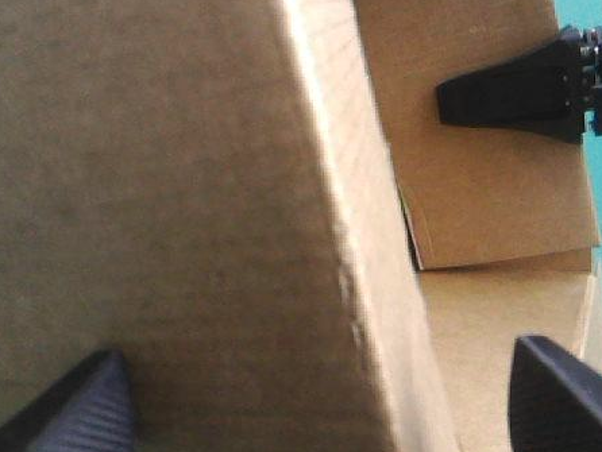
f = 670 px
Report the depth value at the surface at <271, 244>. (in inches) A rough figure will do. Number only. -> 4
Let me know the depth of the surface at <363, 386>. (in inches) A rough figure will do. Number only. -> 4
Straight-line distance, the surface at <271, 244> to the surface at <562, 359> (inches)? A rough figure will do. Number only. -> 2
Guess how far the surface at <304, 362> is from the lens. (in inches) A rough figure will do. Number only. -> 4
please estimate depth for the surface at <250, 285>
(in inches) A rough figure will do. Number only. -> 4
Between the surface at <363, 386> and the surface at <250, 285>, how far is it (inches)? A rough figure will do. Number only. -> 1
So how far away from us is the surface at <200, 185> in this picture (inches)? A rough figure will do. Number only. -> 4
